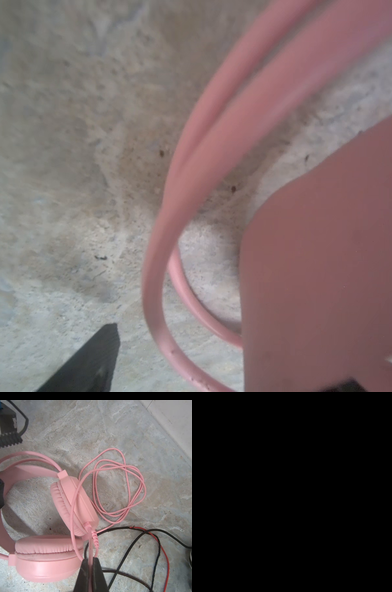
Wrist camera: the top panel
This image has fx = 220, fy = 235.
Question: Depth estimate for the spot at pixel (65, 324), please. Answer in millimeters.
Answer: 109 millimeters

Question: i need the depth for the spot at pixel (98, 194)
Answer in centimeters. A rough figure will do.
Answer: 8 centimeters

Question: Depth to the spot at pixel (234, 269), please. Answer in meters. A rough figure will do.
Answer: 0.10 meters

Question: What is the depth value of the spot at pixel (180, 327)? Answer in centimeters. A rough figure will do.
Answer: 12 centimeters

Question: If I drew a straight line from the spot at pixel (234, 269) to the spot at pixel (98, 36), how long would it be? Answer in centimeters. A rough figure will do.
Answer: 9 centimeters

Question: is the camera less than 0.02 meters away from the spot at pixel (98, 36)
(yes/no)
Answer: no

